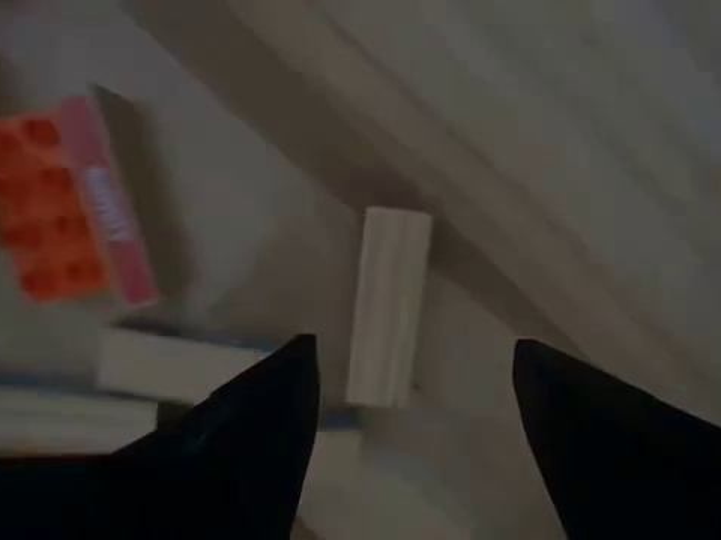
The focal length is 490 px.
Does the surface at (367, 378) sit beyond the 10 centimeters mark from the camera? Return a boolean. Answer: True
Does the surface at (660, 365) sit beyond the 35 centimeters mark from the camera? Return a boolean. Answer: False
Does the surface at (690, 206) sit beyond the 12 centimeters mark from the camera? Return a boolean. Answer: True
Does the surface at (42, 227) sit beyond the 8.5 centimeters mark from the camera? Return a boolean. Answer: True
Does the surface at (27, 174) sit beyond the 30 centimeters mark from the camera? Return a boolean. Answer: False
